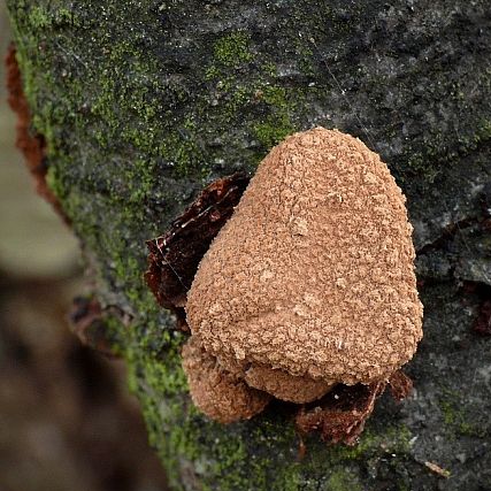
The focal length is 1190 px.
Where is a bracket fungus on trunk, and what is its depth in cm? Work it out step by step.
Location: (305, 282)
Endpoints: (231, 420), (369, 151)
Apparent size = √((369 - 231)² + (420 - 151)²) = 302 px
Real size ≈ 1.6 cm
Depth = focal length · real size / apparent size = 1190 · 1.6 / 302 = 6.3 cm
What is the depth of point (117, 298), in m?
0.076
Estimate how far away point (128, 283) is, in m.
0.074
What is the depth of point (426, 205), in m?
0.069
